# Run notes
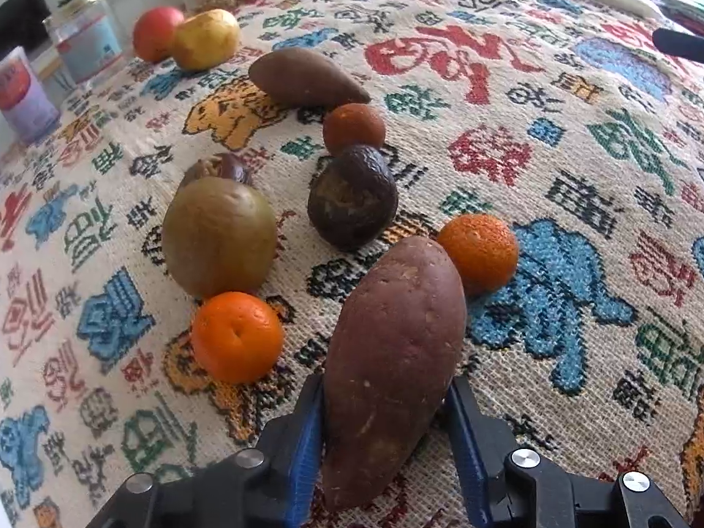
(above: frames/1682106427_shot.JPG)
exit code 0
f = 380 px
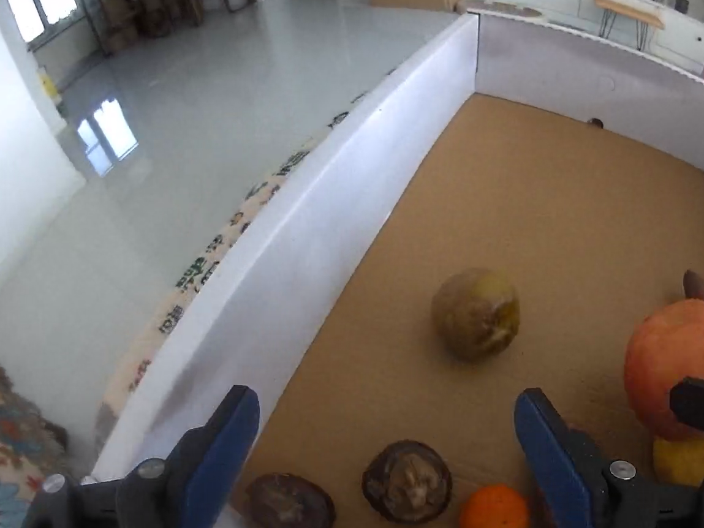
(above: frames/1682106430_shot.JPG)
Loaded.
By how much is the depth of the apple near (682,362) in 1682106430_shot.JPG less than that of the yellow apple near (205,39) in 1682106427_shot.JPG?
13.0 cm

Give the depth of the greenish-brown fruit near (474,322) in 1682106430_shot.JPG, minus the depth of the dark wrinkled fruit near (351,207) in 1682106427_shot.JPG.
3.6 cm

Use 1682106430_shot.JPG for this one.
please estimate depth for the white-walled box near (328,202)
17.7 cm

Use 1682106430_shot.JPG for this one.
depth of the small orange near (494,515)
13.9 cm

